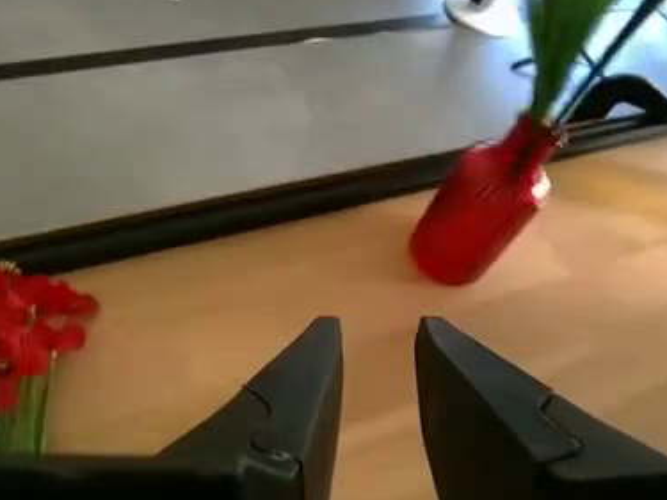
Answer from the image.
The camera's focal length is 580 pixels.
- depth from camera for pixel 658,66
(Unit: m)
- 2.348 m
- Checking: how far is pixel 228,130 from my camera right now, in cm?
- 175.4 cm
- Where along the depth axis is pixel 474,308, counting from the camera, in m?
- 0.400 m
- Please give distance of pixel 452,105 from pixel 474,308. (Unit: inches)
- 69.6 in
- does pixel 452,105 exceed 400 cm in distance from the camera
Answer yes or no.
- No
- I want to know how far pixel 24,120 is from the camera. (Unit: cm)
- 159.7 cm
